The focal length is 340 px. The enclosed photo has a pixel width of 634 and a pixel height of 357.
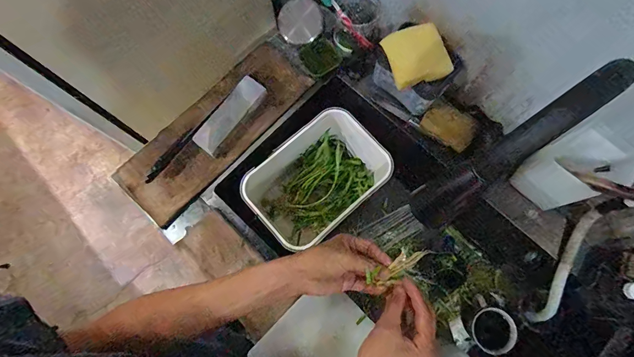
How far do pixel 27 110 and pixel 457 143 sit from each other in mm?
1991

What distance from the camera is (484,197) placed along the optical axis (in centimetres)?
68.3

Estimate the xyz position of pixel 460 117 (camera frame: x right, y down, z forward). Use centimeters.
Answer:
(26.4, -11.2, 62.2)

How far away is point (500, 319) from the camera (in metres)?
0.734

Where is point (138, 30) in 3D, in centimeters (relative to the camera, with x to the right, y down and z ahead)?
(-37.6, -31.2, 71.5)

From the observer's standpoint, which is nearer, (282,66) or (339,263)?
(339,263)

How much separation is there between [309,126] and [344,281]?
0.336 meters

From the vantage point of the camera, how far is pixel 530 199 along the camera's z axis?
0.639 meters

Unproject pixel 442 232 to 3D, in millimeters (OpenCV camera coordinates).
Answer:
(280, 121, 759)

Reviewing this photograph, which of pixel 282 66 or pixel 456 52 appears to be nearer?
pixel 456 52

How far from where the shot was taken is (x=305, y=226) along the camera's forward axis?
0.829m

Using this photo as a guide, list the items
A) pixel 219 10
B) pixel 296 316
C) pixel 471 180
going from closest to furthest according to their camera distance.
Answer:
1. pixel 296 316
2. pixel 471 180
3. pixel 219 10

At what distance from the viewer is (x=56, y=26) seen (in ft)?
1.976

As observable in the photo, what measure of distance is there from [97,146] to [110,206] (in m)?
0.429

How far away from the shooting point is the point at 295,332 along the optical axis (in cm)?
58.8

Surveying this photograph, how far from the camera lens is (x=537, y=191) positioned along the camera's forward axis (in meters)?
0.625

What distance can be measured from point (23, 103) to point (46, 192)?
441 mm

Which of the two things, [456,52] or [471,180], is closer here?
[456,52]

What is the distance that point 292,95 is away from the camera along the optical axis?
704 mm

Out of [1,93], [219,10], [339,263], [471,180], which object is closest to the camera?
[339,263]

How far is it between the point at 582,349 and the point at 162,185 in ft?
2.703

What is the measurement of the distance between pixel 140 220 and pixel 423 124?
4.648 ft

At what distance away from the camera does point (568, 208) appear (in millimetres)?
612
